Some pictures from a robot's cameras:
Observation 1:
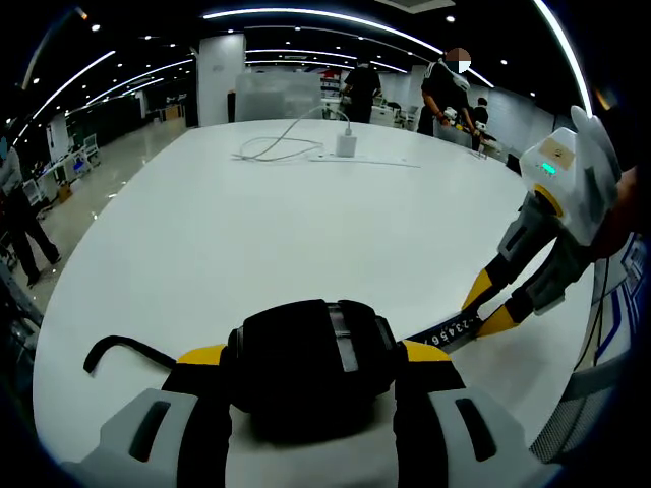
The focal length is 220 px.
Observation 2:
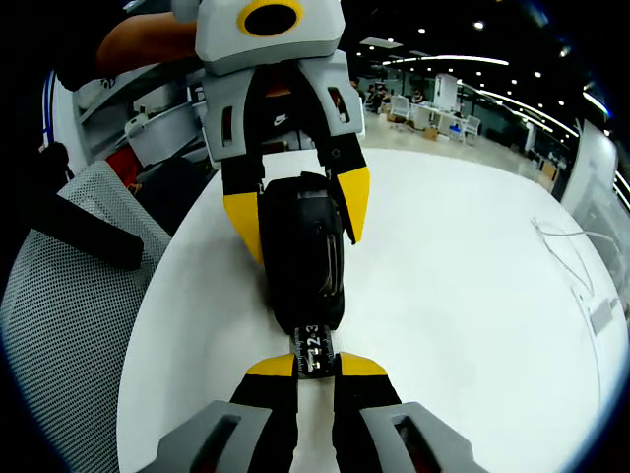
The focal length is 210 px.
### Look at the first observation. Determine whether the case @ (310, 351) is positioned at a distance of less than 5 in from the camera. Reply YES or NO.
YES.

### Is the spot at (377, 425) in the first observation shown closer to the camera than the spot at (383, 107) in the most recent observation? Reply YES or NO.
YES.

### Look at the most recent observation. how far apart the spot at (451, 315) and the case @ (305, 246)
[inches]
5.2 in.

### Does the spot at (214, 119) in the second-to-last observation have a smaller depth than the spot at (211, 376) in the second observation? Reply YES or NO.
NO.

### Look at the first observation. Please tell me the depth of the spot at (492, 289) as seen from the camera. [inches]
5.8 in.

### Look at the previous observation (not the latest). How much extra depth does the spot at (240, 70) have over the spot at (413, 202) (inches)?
107.7 in.

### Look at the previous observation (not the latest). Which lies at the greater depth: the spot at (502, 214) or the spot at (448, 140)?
The spot at (448, 140).

